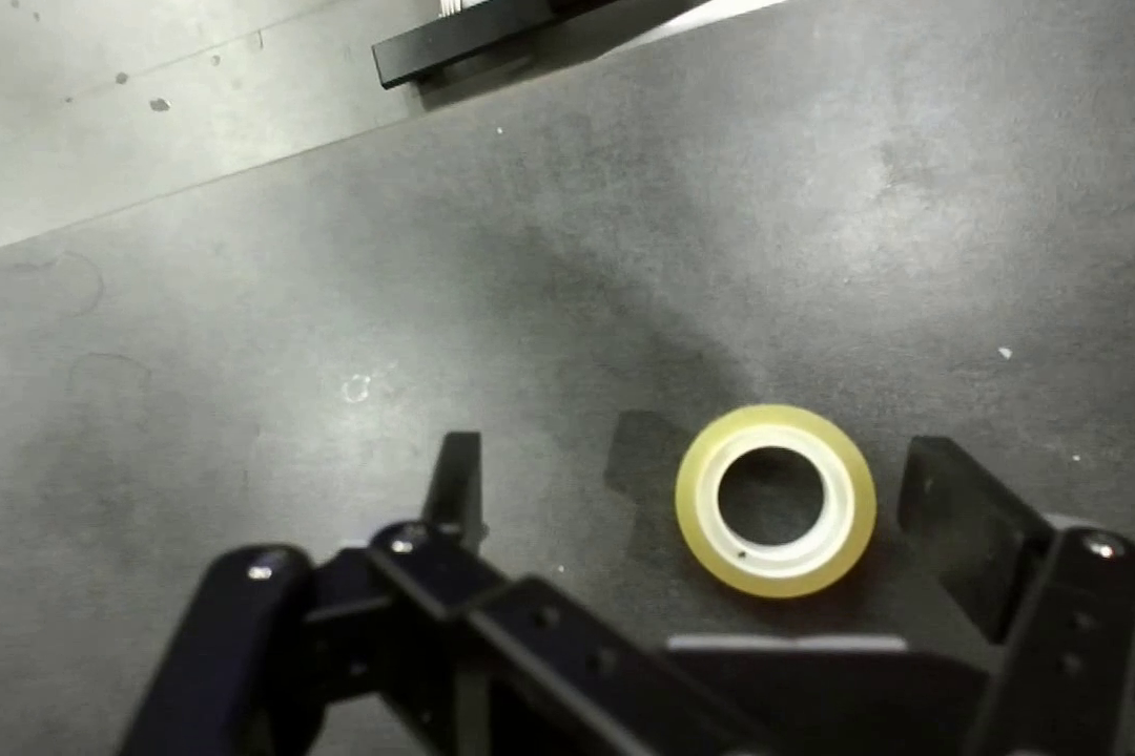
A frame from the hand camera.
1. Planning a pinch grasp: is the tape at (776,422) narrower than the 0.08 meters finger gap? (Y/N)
Y
